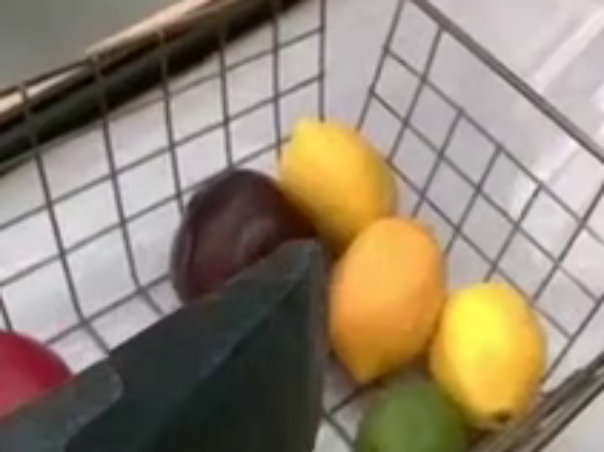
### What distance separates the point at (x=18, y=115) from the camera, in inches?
19.9 in.

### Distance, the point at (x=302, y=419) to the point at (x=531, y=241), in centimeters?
42.3 cm.

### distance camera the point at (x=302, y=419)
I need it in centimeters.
9.8 cm.

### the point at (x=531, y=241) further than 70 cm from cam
No.

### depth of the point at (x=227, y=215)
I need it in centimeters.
41.4 cm.

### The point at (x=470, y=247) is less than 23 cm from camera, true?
No.

